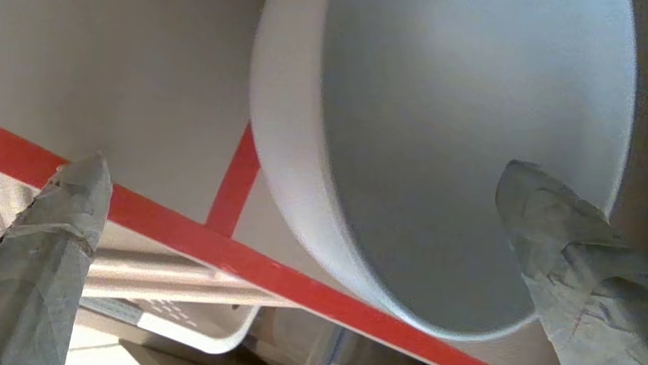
[request] Would the white bowl at (471,112) be more than 10 cm from the camera in this shot? Answer yes or no.
[reply] Yes.
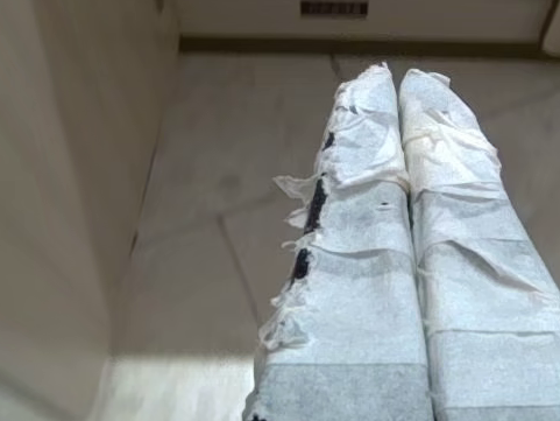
[request] Would the spot at pixel (156,30) be more than 30 cm from the camera in this shot? Answer yes or no.
[reply] Yes.
